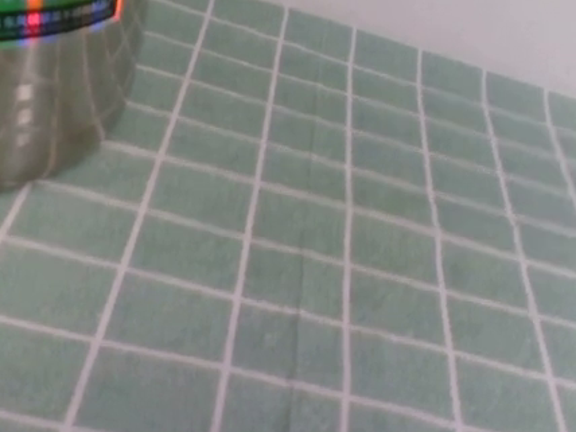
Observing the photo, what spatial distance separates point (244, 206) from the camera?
38.2cm

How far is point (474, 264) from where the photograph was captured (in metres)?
0.404

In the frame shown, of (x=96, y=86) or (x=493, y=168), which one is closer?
(x=96, y=86)

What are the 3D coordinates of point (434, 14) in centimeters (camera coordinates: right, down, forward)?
(10.0, -13.7, 56.2)

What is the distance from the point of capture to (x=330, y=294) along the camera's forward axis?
0.354 meters

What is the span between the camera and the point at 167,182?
0.378 m

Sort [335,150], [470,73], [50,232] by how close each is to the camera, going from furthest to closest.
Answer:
[470,73], [335,150], [50,232]

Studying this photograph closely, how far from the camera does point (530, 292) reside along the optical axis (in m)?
0.402

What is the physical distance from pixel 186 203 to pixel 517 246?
0.178 m

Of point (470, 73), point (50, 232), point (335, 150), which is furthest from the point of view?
point (470, 73)

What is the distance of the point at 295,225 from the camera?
0.383 m

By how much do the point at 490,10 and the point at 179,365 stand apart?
37.1cm

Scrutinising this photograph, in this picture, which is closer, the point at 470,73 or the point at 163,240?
the point at 163,240

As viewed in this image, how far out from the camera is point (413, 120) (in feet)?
1.629

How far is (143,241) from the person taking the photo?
343 mm

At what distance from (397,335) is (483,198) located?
13.8cm

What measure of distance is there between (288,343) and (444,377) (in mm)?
69

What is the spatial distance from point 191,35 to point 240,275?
0.197 metres

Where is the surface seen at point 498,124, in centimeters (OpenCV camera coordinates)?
(13.6, -5.9, 52.8)

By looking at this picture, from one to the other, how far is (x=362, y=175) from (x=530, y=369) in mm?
135

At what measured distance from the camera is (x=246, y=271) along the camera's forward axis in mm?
349

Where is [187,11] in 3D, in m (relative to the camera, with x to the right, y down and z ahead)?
(-0.061, -0.125, 0.510)
